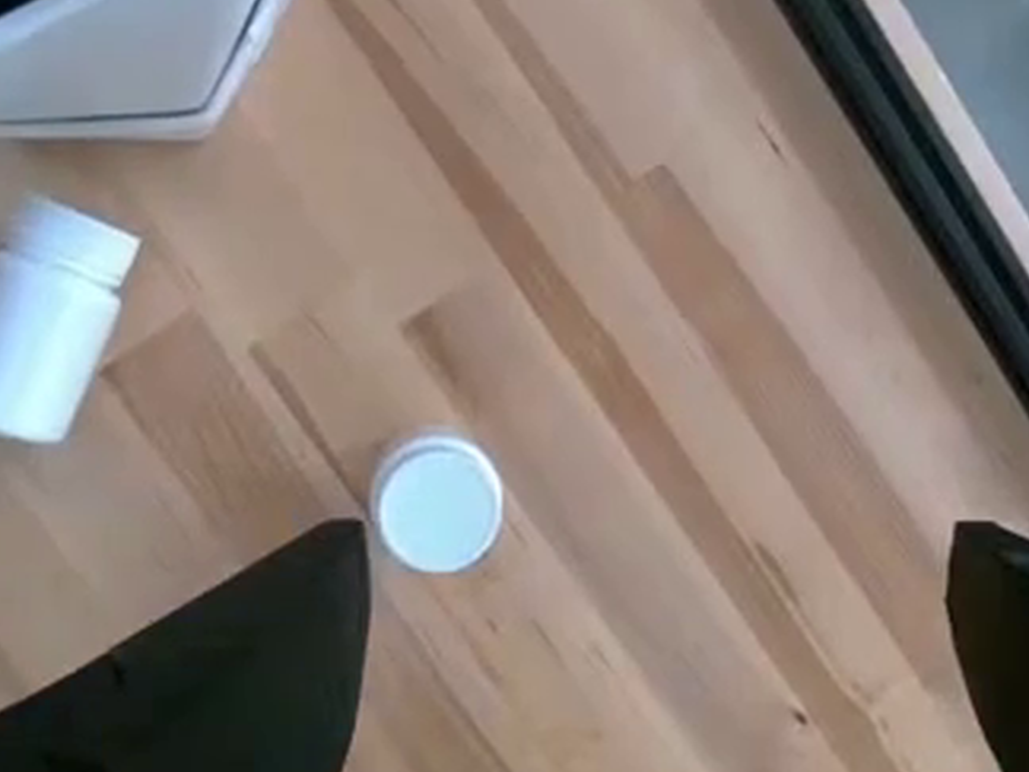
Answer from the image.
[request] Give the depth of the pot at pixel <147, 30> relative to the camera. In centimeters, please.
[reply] It's 25.5 cm away.
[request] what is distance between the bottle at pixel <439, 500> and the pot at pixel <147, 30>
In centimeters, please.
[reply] I'd say 14.5 cm.
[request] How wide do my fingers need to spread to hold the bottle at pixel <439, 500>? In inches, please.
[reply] Just about 1.5 in.
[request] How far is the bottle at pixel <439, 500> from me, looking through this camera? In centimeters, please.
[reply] The bottle at pixel <439, 500> sits about 29.6 cm away.
